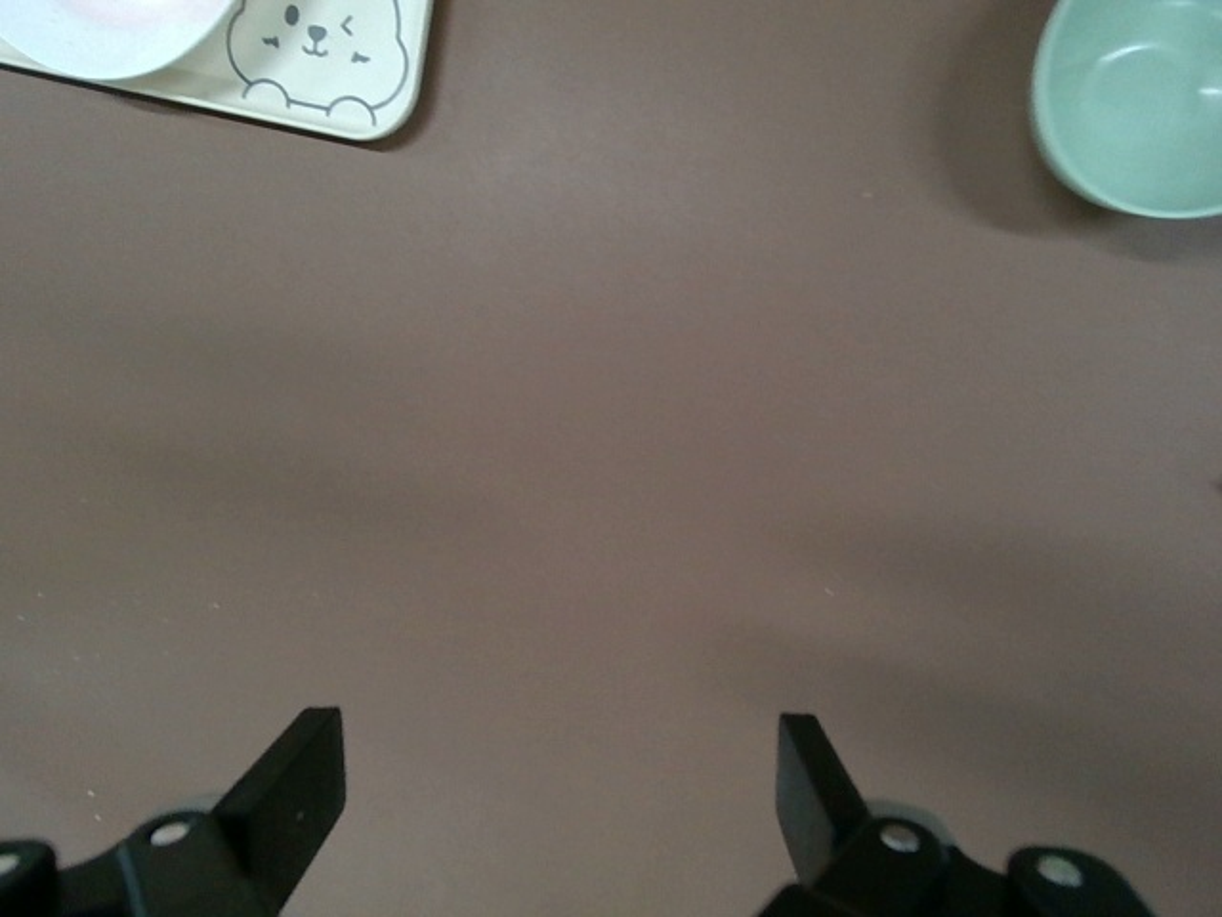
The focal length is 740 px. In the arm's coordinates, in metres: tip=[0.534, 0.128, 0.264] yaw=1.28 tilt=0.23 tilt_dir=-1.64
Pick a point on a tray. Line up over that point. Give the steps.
Tray: at (308, 65)
Spot straight below the gripper: (696, 488)
Error right in the picture ~ -0.225 m
Error up in the picture ~ 0.245 m
Picture right, in the arm's axes = (cos(yaw), sin(yaw)) = (cos(1.28), sin(1.28)) = (0.287, 0.958)
Picture up, in the arm's axes = (-sin(yaw), cos(yaw)) = (-0.958, 0.287)
Move = error right * picture right + error up * picture up = -0.225 * (0.287, 0.958) + 0.245 * (-0.958, 0.287) = (-0.299, -0.145) m
Target = tip + move = (0.534, 0.128) + (-0.299, -0.145) = (0.235, -0.017) m
Distance to move = sqrt((-0.299)**2 + (-0.145)**2) = 0.332 m
Lined up to begin with (within 0.02 m)? 0.332 >= 0.02, so no
